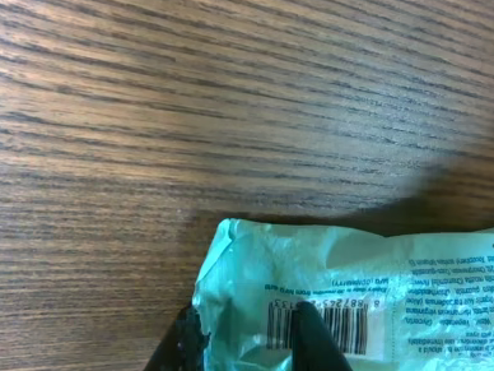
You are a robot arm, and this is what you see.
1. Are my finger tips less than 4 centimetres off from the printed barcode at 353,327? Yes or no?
Yes.
